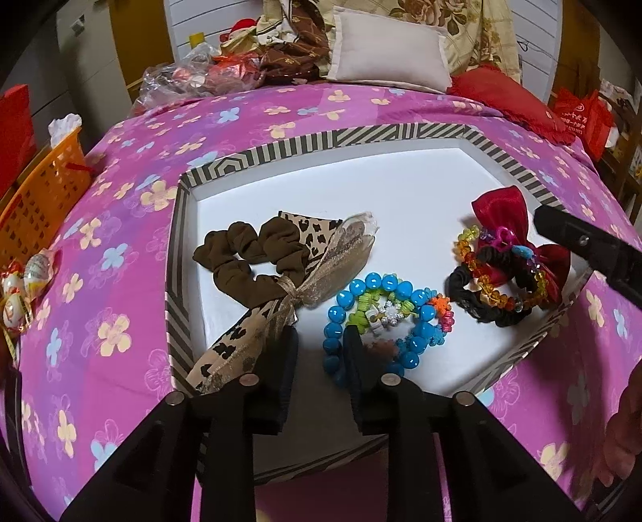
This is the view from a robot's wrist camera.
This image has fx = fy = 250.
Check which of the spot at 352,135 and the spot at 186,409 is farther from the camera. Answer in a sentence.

From the camera's viewpoint, the farther of the spot at 352,135 and the spot at 186,409 is the spot at 352,135.

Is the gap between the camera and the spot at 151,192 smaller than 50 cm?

Yes

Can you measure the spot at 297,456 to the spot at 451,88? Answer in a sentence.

Taking depth into account, the spot at 297,456 and the spot at 451,88 are 87.5 cm apart.

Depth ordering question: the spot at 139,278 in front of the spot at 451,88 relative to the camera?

Yes

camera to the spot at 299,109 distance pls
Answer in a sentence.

The picture puts the spot at 299,109 at a depth of 34.7 cm.

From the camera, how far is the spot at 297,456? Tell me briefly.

The depth of the spot at 297,456 is 9.7 cm.

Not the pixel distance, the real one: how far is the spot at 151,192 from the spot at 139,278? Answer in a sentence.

The spot at 151,192 and the spot at 139,278 are 10.7 cm apart.

